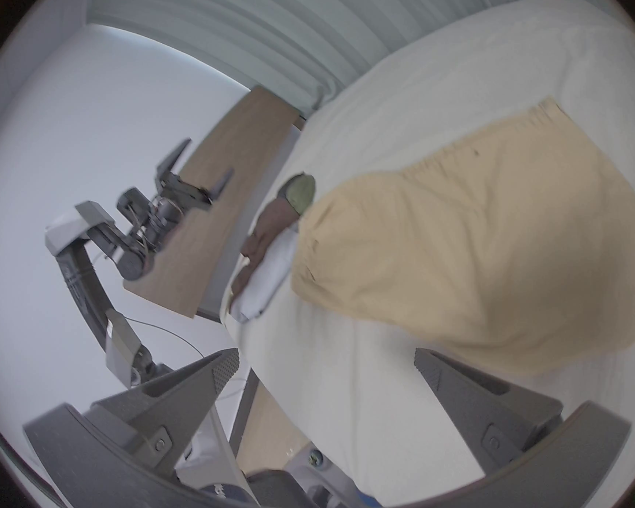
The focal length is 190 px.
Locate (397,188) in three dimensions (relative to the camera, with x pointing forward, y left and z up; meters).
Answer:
(0.223, -0.101, 0.083)

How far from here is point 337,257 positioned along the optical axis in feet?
0.90

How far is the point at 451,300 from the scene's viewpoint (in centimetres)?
13.1

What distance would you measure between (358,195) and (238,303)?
44.5 centimetres

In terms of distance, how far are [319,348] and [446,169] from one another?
305mm

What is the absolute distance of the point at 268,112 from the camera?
42.63 inches

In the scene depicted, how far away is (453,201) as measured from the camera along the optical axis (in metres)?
0.18

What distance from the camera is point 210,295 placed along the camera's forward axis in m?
0.90

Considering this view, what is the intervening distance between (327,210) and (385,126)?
26.3 centimetres

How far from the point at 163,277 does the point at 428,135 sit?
1.07m

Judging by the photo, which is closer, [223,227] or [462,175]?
[462,175]

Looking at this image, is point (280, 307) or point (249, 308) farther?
point (249, 308)

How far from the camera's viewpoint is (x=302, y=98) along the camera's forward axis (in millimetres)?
1066

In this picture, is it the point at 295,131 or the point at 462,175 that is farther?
the point at 295,131

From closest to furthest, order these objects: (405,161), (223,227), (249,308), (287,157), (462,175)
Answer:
(462,175)
(405,161)
(249,308)
(223,227)
(287,157)

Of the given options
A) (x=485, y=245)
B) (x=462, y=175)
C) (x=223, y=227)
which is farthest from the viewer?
(x=223, y=227)

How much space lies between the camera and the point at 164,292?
74.1 cm

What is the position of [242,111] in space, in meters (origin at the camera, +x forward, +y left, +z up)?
(0.989, 0.480, 0.894)

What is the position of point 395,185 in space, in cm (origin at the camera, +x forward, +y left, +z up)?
(22.8, -10.0, 9.0)

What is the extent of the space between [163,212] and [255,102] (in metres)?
1.20

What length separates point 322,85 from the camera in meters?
0.98

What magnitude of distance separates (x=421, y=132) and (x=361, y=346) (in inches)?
14.23

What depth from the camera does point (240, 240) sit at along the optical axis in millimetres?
989
